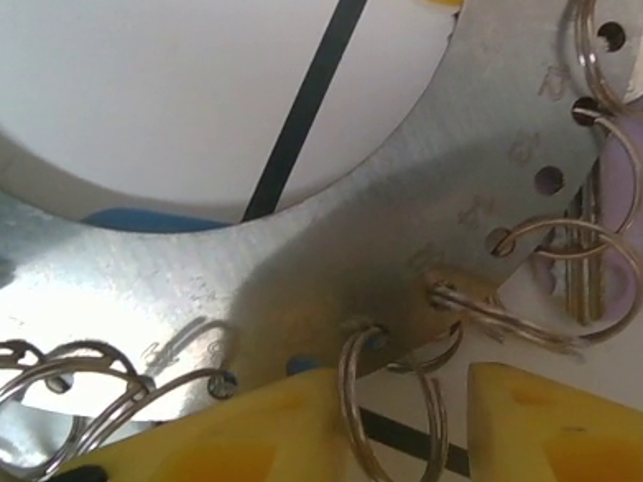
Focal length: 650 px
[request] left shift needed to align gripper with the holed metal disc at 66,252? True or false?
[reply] true
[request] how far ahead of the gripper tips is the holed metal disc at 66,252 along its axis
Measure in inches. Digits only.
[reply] 0.4
